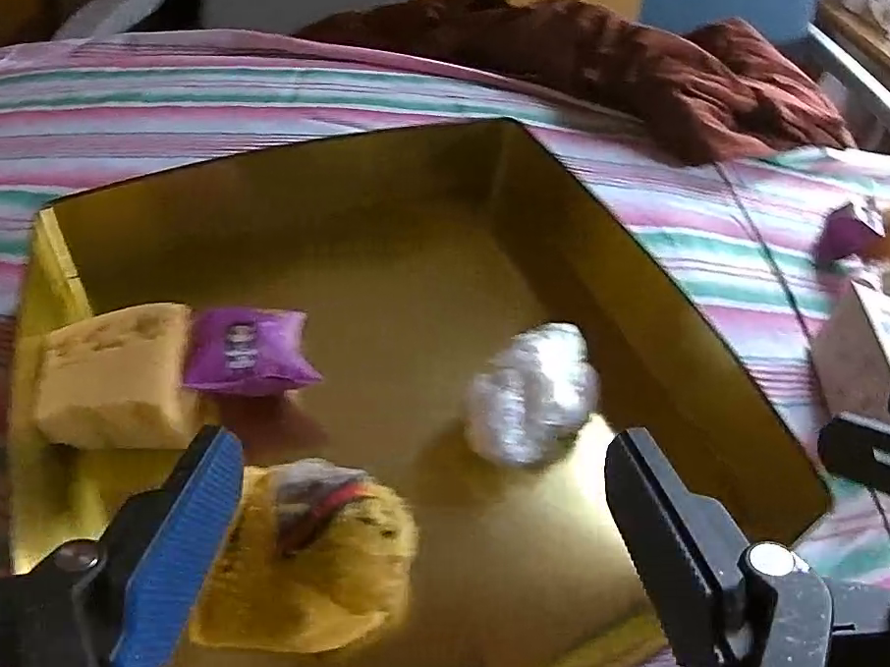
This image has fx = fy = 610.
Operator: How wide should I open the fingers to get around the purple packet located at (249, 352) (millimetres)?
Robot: 48 millimetres
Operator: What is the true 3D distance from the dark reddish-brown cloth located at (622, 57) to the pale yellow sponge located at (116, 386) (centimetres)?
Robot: 43.6 centimetres
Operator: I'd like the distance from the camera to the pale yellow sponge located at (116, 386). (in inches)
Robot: 8.3 inches
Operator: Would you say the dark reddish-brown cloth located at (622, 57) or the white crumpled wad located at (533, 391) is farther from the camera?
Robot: the dark reddish-brown cloth
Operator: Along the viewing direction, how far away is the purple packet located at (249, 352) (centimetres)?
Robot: 23.6 centimetres
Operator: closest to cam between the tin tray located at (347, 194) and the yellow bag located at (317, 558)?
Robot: the yellow bag
